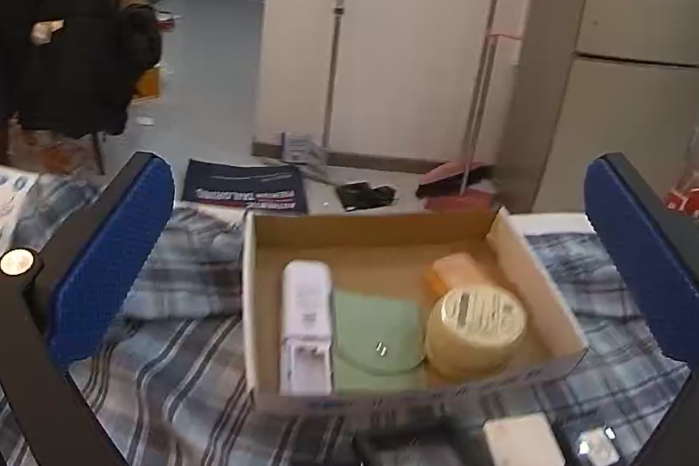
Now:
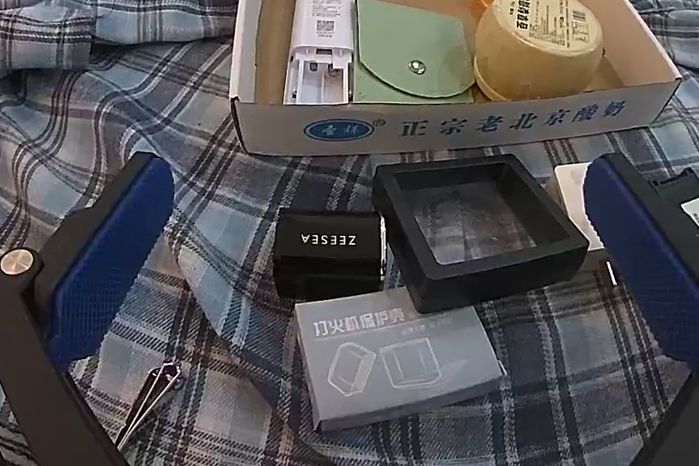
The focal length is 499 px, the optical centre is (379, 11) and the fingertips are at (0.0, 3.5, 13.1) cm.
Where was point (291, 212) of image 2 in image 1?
[297, 460]
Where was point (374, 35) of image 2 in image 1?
[347, 323]
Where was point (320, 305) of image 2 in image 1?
out of view
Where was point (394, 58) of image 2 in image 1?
[363, 343]
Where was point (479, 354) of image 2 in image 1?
out of view
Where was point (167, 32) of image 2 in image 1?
[180, 310]
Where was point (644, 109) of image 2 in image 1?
[561, 367]
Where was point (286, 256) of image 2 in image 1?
out of view
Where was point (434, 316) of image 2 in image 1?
out of view
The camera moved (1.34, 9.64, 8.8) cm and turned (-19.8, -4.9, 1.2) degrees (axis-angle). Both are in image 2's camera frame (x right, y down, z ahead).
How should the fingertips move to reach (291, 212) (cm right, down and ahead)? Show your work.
Match in image 1: (297, 460)
Lens distortion: too large to triangulate
Depth ~ 17.5 cm
Right of the camera ~ -3.3 cm
Down from the camera ~ 7.6 cm
From the fingertips = (right, down, depth) - fingertips = (-3.3, 7.6, 17.5) - (0.0, 3.5, 13.1) = (-3.3, 4.1, 4.4) cm
Would the fingertips close on that exact spot? no
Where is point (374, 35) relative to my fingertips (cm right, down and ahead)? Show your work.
Match in image 1: (347, 323)
Lens distortion: too large to triangulate
Depth ~ 28.5 cm
Right of the camera = (x - centre x) * depth / focal length = (374 - 379) * 28.5 / 499 = -0.3 cm
Down from the camera = (y - centre y) * depth / focal length = (35 - 11) * 28.5 / 499 = 1.4 cm
From the fingertips = (right, down, depth) - fingertips = (-0.3, 1.4, 28.5) - (0.0, 3.5, 13.1) = (-0.3, -2.1, 15.4) cm
Would the fingertips close on that exact spot? no
